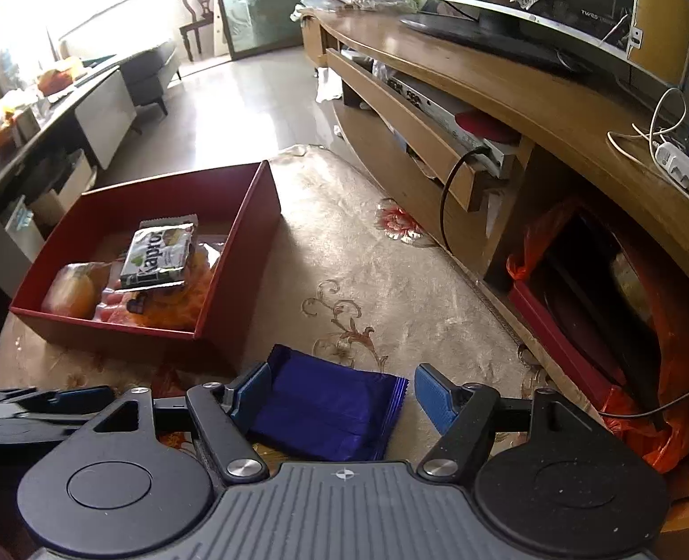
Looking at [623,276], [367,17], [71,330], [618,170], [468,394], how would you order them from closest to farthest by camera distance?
[468,394] → [618,170] → [71,330] → [623,276] → [367,17]

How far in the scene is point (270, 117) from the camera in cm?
116.2

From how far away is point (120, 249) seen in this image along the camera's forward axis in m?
0.338

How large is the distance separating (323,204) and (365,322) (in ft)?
0.476

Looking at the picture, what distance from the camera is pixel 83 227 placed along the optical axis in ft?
1.076

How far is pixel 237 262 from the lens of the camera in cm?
23.6

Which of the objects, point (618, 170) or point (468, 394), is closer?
point (468, 394)

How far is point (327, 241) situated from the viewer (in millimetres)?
309

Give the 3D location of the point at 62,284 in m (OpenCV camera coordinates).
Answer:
(-0.297, 0.001, 0.256)

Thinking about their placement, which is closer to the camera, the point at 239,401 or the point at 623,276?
the point at 239,401

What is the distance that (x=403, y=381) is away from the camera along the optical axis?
0.715 ft

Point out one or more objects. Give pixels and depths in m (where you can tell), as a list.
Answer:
- red box (239,277): 0.241 m
- orange plastic bag (658,420)
- wooden TV cabinet (479,103): 0.274 m
- dark blue packet (328,411): 0.201 m

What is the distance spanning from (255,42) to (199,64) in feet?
1.744

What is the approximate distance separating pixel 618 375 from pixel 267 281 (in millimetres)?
403

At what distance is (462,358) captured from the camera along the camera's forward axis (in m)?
0.230

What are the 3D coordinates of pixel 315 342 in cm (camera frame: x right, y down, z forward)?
(-2.2, 4.7, 24.9)

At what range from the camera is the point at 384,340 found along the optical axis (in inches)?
9.63

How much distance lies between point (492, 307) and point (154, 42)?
76.38 inches
